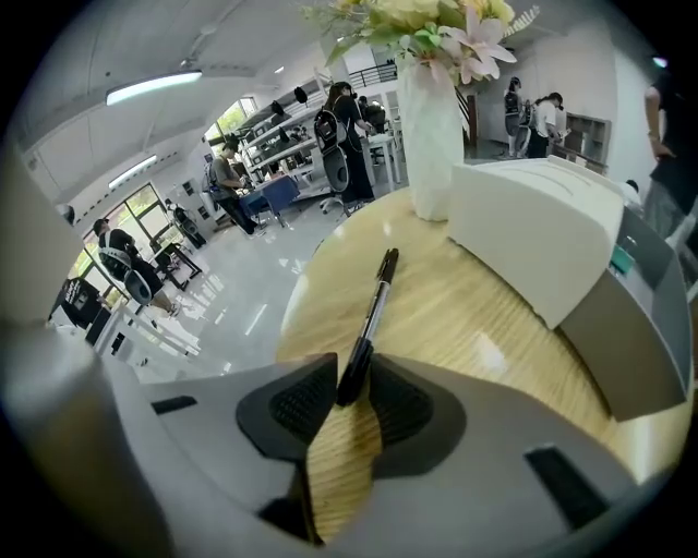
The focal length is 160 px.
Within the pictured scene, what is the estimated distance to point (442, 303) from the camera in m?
0.13

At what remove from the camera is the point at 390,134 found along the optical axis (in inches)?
129.76

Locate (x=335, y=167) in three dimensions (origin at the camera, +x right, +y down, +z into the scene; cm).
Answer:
(-20.1, -110.6, 152.1)

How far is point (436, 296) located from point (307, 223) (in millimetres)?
2288

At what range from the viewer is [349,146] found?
1363 mm

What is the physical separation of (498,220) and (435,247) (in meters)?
0.08

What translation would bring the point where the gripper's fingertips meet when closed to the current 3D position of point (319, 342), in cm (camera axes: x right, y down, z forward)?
(-2.3, 0.6, 2.4)

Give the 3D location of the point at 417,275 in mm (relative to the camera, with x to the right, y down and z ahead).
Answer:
(61, 2, 154)

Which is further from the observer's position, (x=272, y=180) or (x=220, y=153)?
(x=272, y=180)

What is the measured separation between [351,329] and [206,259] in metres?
3.71

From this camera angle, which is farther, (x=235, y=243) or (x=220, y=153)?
(x=235, y=243)

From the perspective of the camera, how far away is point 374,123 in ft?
7.76

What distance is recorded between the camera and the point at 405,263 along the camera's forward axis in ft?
0.56

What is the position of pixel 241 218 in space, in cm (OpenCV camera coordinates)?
(-175.7, -85.8, 218.0)

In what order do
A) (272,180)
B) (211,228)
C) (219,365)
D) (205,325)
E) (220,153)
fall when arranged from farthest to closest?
(211,228) → (272,180) → (220,153) → (205,325) → (219,365)

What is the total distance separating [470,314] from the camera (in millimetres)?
112

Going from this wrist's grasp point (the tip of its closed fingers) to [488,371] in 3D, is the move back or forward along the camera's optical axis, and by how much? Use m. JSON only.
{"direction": "back", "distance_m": 0.026}

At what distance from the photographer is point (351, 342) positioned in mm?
124

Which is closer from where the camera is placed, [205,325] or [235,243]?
[205,325]

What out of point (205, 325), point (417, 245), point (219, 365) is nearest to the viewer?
point (417, 245)

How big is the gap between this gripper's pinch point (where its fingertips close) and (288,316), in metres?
0.08

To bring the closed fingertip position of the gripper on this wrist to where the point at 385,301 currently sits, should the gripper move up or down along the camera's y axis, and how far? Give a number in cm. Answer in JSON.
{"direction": "up", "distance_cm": 2.8}

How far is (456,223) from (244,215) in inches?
114.87

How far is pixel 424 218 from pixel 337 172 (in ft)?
5.48

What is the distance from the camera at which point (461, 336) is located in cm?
10.3

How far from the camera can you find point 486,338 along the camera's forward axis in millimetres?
95

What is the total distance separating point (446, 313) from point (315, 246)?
1.67 m
